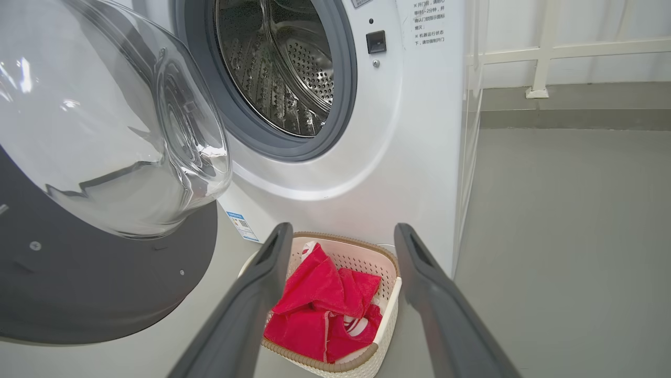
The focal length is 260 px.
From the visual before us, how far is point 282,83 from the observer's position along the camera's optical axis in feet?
2.267

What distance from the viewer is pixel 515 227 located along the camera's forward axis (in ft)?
1.944

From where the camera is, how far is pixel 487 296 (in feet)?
1.581

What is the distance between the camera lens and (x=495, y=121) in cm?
92.9

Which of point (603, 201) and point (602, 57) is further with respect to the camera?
point (602, 57)

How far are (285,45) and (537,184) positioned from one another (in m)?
0.765

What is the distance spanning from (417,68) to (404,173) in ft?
0.464

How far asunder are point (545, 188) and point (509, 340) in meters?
0.441

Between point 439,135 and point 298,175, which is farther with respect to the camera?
point 298,175

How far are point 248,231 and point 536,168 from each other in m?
0.844

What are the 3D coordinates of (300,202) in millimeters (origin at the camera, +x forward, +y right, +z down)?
(527, -69, 32)

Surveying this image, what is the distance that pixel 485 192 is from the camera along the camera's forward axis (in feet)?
2.315

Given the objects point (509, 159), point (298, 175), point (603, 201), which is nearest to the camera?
point (298, 175)

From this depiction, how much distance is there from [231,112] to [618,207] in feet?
2.876

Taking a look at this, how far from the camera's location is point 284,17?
0.633 meters

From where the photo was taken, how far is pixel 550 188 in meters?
0.659

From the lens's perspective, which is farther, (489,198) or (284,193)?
(489,198)

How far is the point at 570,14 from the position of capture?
80.8 centimetres

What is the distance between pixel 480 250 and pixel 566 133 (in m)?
0.596

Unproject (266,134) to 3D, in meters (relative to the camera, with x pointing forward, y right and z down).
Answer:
(0.523, -0.137, -0.107)

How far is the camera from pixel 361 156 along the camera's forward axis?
403 mm

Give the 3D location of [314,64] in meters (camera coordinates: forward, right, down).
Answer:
(0.674, -0.051, -0.322)

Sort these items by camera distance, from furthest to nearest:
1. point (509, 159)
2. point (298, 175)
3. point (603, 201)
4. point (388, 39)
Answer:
1. point (509, 159)
2. point (603, 201)
3. point (298, 175)
4. point (388, 39)
